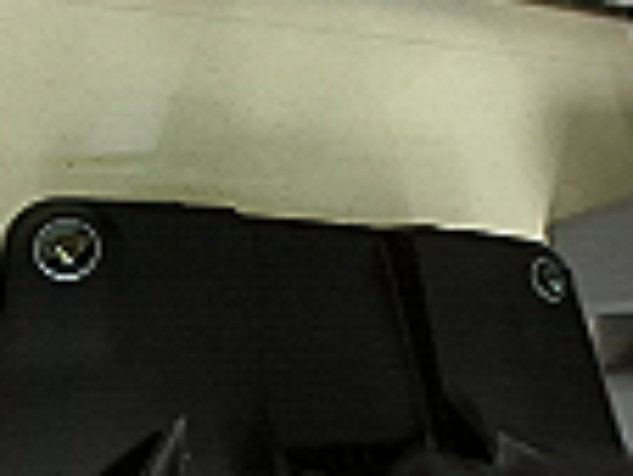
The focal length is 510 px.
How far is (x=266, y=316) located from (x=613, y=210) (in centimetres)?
74.8

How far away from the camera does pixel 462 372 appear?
0.546 meters

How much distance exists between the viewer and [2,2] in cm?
74.8

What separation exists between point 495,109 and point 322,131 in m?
0.417

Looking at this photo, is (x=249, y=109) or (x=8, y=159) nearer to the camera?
(x=8, y=159)

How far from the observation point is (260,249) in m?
0.537

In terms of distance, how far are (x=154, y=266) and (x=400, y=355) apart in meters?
0.278

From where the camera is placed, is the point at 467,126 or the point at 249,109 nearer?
the point at 249,109

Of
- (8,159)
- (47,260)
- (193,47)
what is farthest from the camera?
(193,47)

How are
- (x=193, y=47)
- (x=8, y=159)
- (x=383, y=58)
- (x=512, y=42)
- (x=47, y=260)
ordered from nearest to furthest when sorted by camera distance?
(x=47, y=260) → (x=8, y=159) → (x=193, y=47) → (x=383, y=58) → (x=512, y=42)

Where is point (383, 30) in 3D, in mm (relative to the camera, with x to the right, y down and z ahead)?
(134, -424, 1053)

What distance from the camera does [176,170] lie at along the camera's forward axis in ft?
2.603

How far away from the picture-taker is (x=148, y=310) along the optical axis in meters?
0.435

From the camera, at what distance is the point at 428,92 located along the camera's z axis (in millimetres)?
1055

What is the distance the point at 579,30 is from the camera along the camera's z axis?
1.304m

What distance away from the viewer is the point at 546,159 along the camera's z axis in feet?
3.691

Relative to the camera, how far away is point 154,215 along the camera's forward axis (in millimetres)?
463

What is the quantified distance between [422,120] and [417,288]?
549mm

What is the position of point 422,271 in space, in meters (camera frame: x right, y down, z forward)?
(0.114, 0.036, 0.571)

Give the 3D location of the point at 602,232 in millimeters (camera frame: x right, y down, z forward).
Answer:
(509, -11, 981)

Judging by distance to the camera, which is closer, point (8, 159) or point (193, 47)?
point (8, 159)

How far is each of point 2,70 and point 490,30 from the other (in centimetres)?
99.4

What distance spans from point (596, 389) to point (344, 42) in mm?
724
